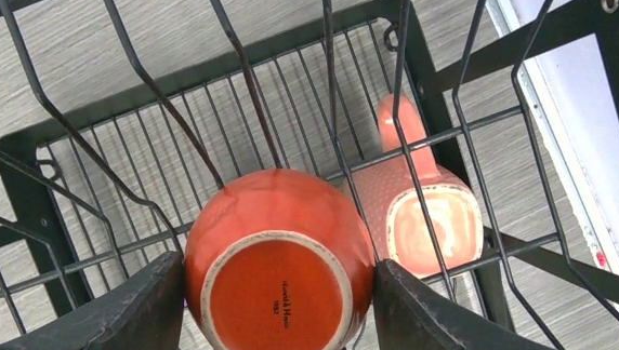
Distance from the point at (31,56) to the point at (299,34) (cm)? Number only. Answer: 20.5
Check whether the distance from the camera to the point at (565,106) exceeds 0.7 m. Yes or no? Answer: no
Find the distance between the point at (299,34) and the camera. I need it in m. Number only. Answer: 0.315
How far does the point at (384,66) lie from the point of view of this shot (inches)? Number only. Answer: 14.0
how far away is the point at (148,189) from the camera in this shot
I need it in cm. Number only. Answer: 35.2
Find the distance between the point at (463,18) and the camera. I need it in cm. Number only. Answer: 36.1
